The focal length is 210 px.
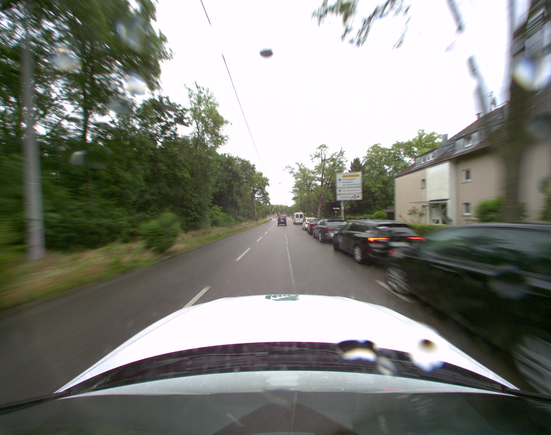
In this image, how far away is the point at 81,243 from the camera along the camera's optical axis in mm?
13495

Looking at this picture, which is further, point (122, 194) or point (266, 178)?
point (266, 178)

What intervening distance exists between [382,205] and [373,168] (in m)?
6.84

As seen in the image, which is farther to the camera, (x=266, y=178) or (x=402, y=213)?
(x=266, y=178)

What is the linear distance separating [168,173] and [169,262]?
1308cm

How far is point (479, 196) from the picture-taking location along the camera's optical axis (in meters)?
15.5

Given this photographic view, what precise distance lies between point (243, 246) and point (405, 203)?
2158 centimetres

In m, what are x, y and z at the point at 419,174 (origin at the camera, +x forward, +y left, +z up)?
(21.65, -14.67, 4.38)

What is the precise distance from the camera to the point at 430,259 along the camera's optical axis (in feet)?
10.6

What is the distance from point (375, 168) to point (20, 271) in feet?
131

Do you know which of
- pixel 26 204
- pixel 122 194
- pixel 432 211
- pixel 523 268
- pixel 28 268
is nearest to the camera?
pixel 523 268

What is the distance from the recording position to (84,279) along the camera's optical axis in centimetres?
531

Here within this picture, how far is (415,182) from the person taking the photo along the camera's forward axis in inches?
881

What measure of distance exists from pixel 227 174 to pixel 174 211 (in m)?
21.3

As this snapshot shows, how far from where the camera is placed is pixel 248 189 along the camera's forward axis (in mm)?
74892

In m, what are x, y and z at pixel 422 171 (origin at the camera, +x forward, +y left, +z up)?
(21.05, -14.65, 4.54)

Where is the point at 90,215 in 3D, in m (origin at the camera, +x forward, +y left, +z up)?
(12.46, 11.39, 0.06)

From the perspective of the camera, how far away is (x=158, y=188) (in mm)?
18225

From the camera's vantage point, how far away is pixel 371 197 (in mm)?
36283

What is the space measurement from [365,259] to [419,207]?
19435 millimetres

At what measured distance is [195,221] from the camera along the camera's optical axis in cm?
2415

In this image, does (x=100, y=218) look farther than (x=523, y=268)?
Yes

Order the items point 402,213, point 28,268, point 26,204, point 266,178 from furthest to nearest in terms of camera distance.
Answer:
point 266,178, point 402,213, point 26,204, point 28,268
